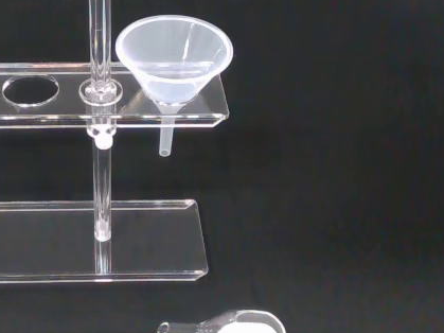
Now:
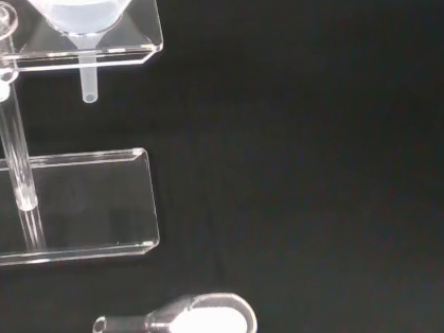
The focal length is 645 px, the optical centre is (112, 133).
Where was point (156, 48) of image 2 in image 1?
[224, 116]
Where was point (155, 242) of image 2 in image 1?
[204, 271]
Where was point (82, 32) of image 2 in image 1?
[169, 102]
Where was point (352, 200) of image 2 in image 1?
[361, 250]
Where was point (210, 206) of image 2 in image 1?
[247, 247]
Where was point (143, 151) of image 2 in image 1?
[194, 202]
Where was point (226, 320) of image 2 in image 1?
[261, 332]
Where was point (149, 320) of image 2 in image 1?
[202, 327]
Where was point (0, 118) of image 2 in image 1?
[96, 165]
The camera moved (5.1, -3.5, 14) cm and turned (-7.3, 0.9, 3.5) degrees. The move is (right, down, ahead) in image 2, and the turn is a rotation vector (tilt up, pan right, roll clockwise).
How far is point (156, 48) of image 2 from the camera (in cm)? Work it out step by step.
Match in image 1: (224, 116)
Lens distortion: small
Without the rotation = (224, 116) rotated by (7.3, -0.9, -3.5) degrees = (211, 27)
Disparity in x = 211 - 156 = 55 px
Pixels from centre = 211 - 112 = 99 px
Depth = (focal length * move right - pixels from centre * move ahead) / disparity = (645 * 5.1 - 99 * 14) / 55 = (3289.5 - 1386) / 55 = 1903.5 / 55 = 34.6 cm
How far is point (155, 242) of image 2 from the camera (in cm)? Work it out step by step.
Match in image 1: (204, 271)
Lens distortion: small
Without the rotation = (204, 271) rotated by (7.3, -0.9, -3.5) degrees = (198, 181)
Disparity in y = 181 - 242 = -61 px
Pixels from centre = 181 - 133 = 48 px
Depth = (focal length * move down - pixels from centre * move ahead) / disparity = (645 * (-3.5) - 48 * 14) / (-61) = (-2257.5 - 672) / (-61) = -2929.5 / (-61) = 48.0 cm
